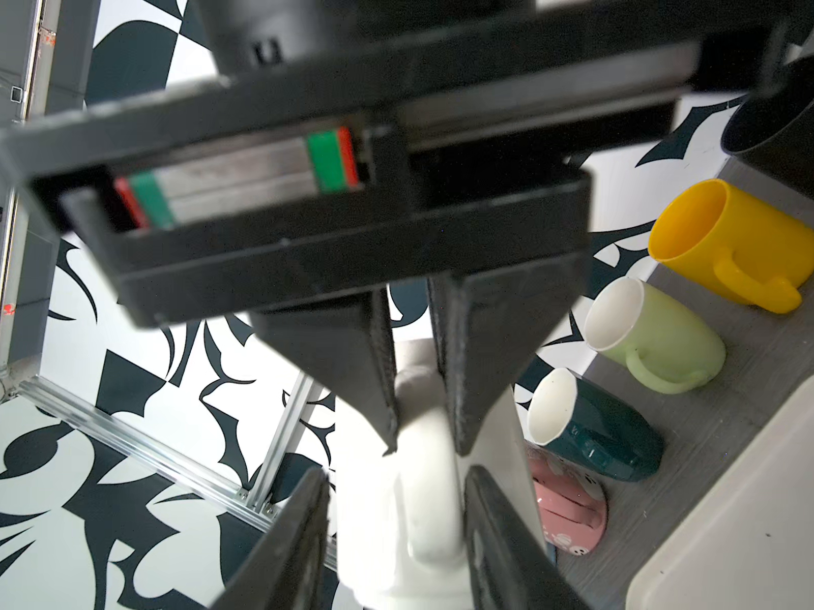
Seen from the camera, is the motion right or left when the hand shifts sideways from where the mug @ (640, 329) is to where the handle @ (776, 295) is? -> Right
On which side should I place a label so it stays clear of the handle, left or right? -> Left
Drag the mug horizontally toward the nearest side edge of the frame. Which of its sides is at the front, right or left? -> Right
